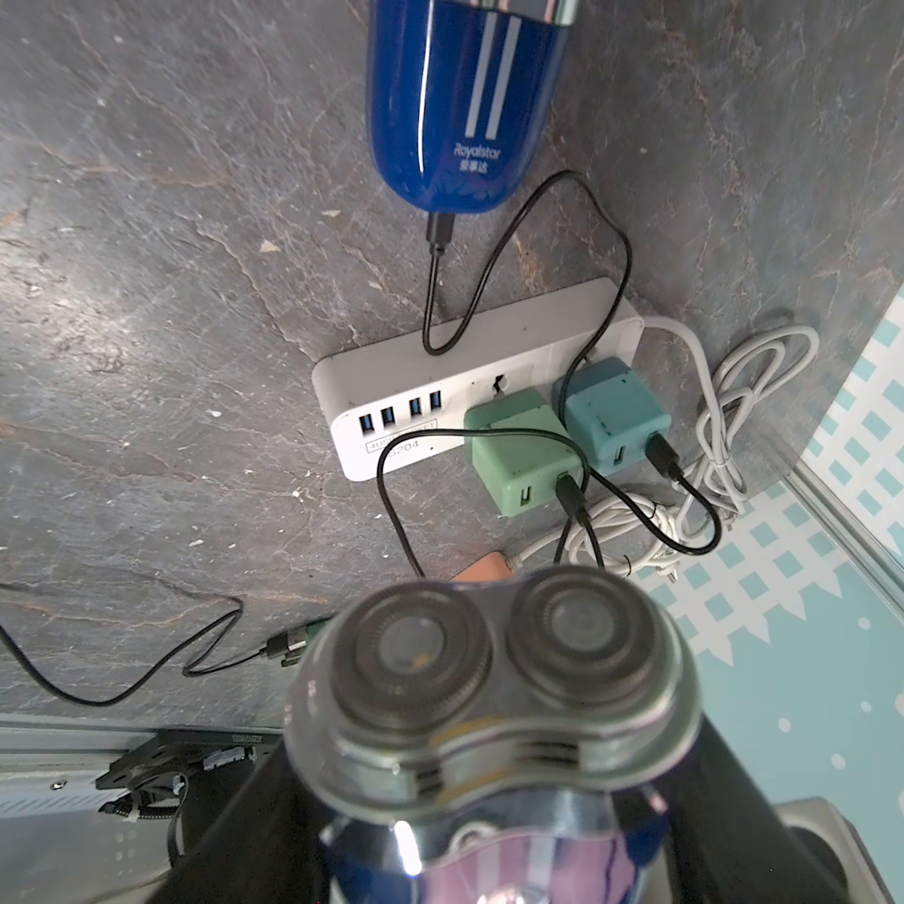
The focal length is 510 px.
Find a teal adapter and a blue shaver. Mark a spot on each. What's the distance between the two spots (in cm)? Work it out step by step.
Teal adapter: pixel (617, 416), depth ≈ 23.5 cm
Blue shaver: pixel (466, 61), depth ≈ 13.0 cm
Gap across the image ≈ 10.4 cm
Depth gap = 23.5 - 13.0 = 10.5 cm
Distance = √(gap across the image² + depth gap²) = √(10.4² + 10.5²) = 14.8 cm
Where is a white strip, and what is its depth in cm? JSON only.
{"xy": [511, 35], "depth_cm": 13.0}
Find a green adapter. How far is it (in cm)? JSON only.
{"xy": [521, 465], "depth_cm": 21.8}
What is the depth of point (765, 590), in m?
0.746
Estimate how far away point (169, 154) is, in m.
0.143
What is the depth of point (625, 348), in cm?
26.1
